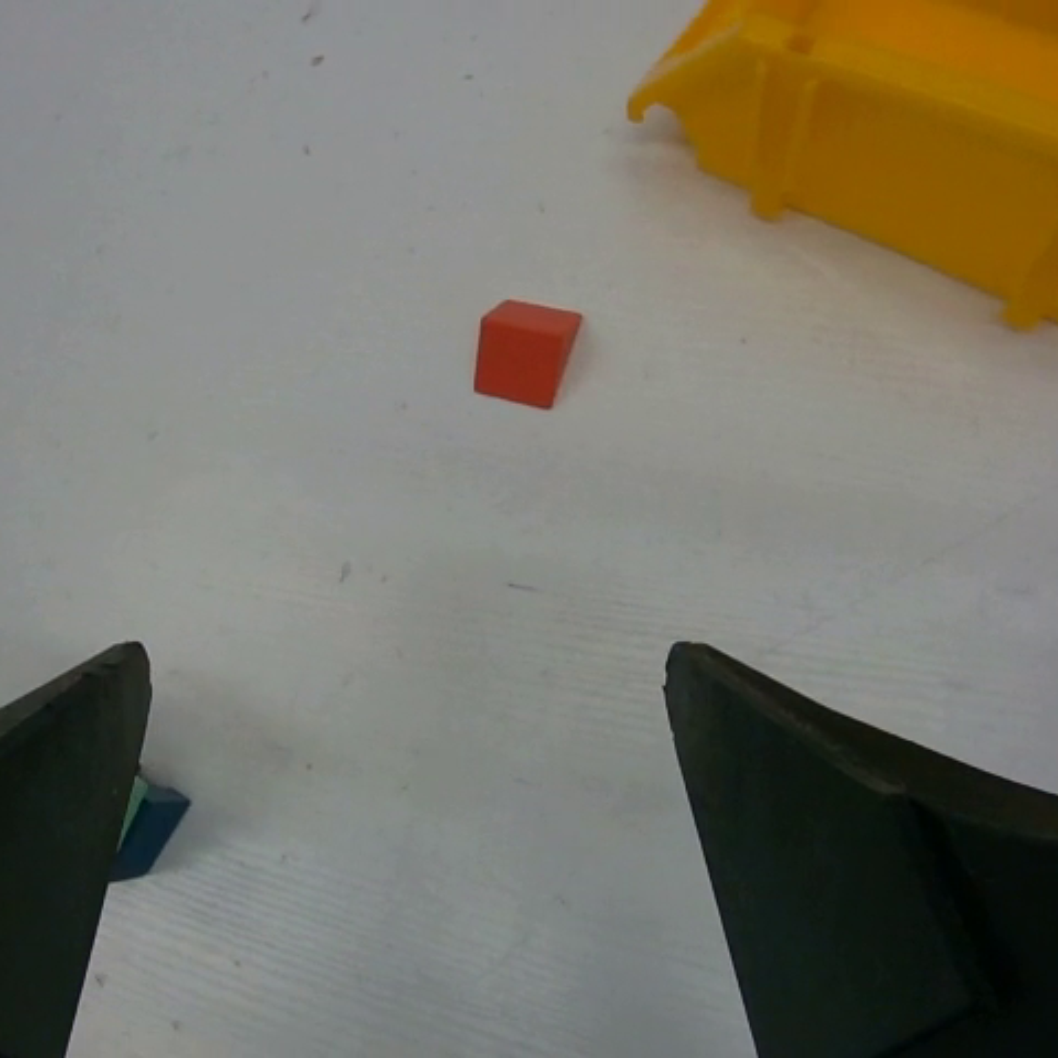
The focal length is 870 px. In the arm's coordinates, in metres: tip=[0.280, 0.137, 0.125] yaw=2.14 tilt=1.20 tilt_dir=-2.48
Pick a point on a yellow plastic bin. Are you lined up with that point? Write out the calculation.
Yellow plastic bin: pixel (935, 126)
Going straight down, the gripper lands at: (521, 728)
Error right in the picture ≈ 0.130 m
Error up in the picture ≈ 0.154 m
Picture right, in the arm's axes = (cos(yaw), sin(yaw)) = (cos(2.14), sin(2.14)) = (-0.539, 0.842)
Picture up, in the arm's axes = (-sin(yaw), cos(yaw)) = (-0.842, -0.539)
Move = error right × picture right + error up × picture up = 0.130 × (-0.539, 0.842) + 0.154 × (-0.842, -0.539) = (-0.200, 0.026) m
Goal = tip + move = (0.280, 0.137) + (-0.200, 0.026) = (0.080, 0.163) m
Length of the move = √((-0.200)² + 0.026²) = 0.202 m
Lined up (within 0.02 m)? 0.202 ≥ 0.02, so no
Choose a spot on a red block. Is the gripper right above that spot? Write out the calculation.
Red block: pixel (527, 340)
Going straight down, the gripper lands at: (521, 728)
Error right in the picture ≈ 0.009 m
Error up in the picture ≈ 0.129 m
Picture right, in the arm's axes = (cos(yaw), sin(yaw)) = (cos(2.14), sin(2.14)) = (-0.539, 0.842)
Picture up, in the arm's axes = (-sin(yaw), cos(yaw)) = (-0.842, -0.539)
Move = error right × picture right + error up × picture up = 0.009 × (-0.539, 0.842) + 0.129 × (-0.842, -0.539) = (-0.113, -0.062) m
Goal = tip + move = (0.280, 0.137) + (-0.113, -0.062) = (0.167, 0.075) m
Length of the move = √((-0.113)² + (-0.062)²) = 0.129 m
Lined up (within 0.02 m)? 0.129 ≥ 0.02, so no
